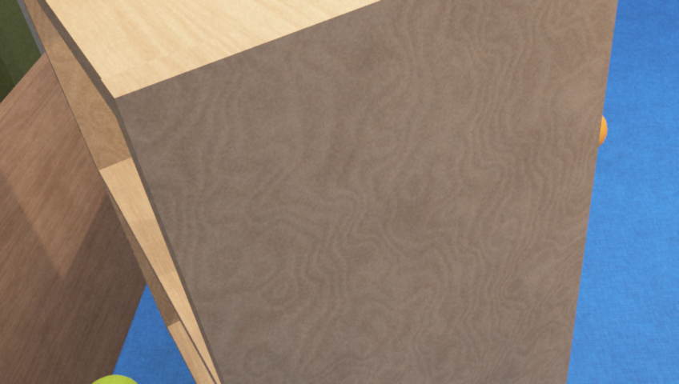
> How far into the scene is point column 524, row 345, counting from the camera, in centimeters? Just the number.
45.5
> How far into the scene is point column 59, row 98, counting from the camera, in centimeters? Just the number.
104.2
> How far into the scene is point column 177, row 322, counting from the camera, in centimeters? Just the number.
69.1
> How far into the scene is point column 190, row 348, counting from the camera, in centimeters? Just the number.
66.0
